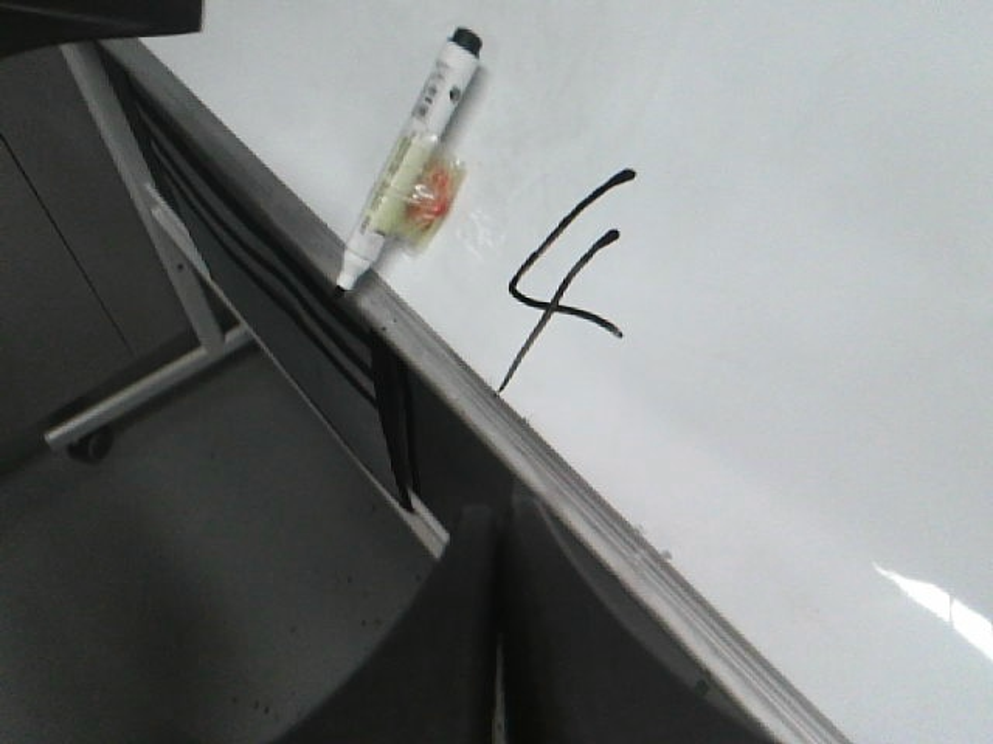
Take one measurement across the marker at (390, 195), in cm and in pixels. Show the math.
Actual size ≈ 12.4 cm
Opposite edges: (345, 288), (473, 31)
Size in pixels = √((473 - 345)² + (288 - 31)²) = 287 px
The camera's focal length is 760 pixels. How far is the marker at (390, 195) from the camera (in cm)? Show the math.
Depth = focal length · actual size / size in pixels = 760 · 12.4 / 287 = 32.8 cm
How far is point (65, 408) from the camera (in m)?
1.206
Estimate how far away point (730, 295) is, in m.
0.276
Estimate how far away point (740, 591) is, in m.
0.268
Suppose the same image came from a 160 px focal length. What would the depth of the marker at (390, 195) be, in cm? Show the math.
Depth = focal length · actual size / size in pixels = 160 · 12.4 / 287 = 6.9 cm
